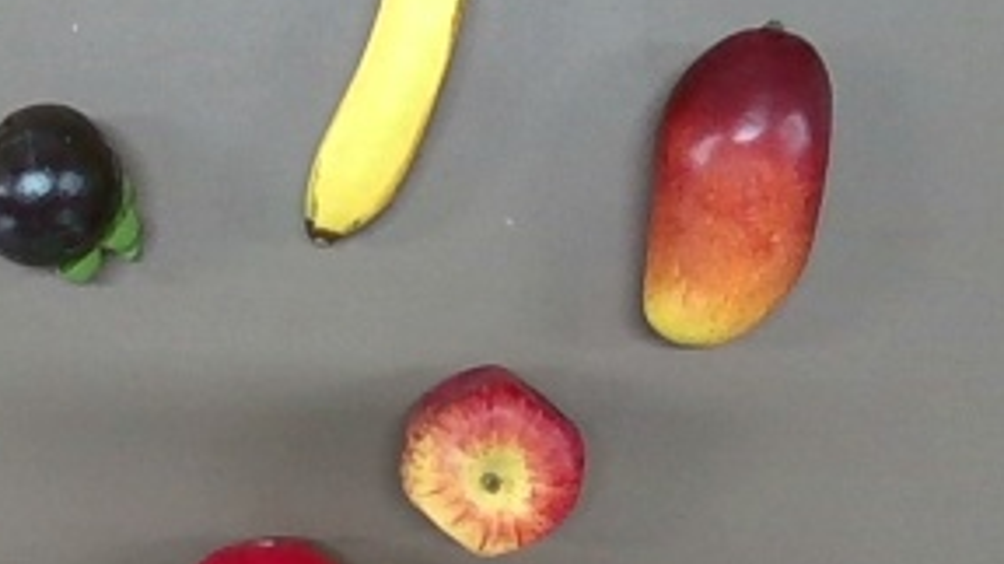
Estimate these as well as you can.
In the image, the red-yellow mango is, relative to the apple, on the right.
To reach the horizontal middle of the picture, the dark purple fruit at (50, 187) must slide right.
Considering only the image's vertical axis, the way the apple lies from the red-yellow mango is down.
